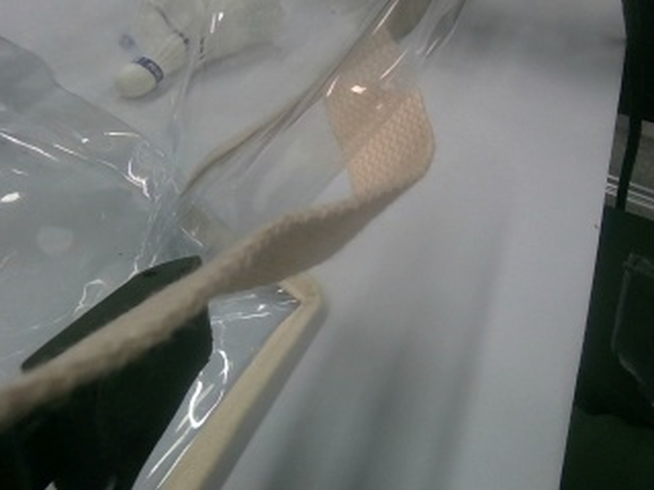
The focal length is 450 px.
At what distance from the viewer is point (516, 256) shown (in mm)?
207

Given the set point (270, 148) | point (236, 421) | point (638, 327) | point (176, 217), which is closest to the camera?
point (638, 327)

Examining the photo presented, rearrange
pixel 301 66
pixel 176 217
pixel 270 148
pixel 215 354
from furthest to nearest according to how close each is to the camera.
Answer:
pixel 301 66 > pixel 270 148 > pixel 176 217 > pixel 215 354

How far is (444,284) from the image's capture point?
0.20 m

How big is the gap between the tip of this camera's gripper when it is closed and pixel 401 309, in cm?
7.8

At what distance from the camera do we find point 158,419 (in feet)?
0.25

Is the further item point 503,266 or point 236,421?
point 503,266

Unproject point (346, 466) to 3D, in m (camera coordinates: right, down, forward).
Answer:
(0.007, 0.075, 0.148)

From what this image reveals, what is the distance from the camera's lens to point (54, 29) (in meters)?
0.30

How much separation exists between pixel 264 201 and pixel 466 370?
12.2 cm

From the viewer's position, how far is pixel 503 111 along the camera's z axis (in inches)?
11.04

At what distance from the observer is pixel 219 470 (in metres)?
0.14

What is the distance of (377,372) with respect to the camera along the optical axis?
169 millimetres

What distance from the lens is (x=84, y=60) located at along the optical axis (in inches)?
11.21

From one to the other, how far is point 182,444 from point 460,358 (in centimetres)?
10.5

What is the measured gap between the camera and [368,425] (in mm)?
157

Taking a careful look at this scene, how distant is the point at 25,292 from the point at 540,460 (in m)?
0.20

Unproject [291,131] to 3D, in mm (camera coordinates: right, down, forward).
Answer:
(-19, -64, 253)

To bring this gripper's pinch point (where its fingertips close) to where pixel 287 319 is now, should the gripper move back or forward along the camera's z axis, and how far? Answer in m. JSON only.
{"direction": "forward", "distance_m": 0.058}

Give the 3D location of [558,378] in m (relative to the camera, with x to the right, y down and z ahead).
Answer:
(0.093, 0.054, 0.170)

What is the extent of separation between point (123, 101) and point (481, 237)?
0.696ft

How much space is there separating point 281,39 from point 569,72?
21.4cm

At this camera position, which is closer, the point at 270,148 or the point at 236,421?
the point at 236,421

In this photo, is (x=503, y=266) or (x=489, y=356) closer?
(x=489, y=356)

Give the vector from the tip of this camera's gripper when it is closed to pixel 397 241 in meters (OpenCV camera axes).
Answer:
(0.014, -0.009, 0.097)

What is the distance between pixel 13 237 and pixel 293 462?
0.15 metres

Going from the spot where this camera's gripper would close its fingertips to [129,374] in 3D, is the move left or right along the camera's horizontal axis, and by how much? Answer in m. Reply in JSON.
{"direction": "left", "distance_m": 0.049}
